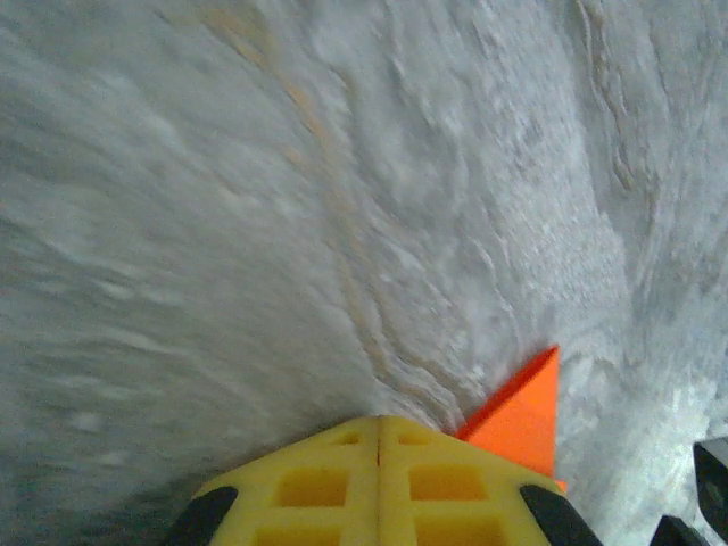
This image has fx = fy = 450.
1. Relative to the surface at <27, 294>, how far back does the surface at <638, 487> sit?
roughly 10.3 in
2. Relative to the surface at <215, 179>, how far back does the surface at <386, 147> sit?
roughly 0.8 in
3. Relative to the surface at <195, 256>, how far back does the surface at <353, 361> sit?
roughly 1.0 in
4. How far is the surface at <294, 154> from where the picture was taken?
roughly 2.7 in
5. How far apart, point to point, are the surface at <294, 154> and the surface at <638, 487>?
roughly 14.0 in
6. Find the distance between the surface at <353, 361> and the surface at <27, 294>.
roughly 2.1 in
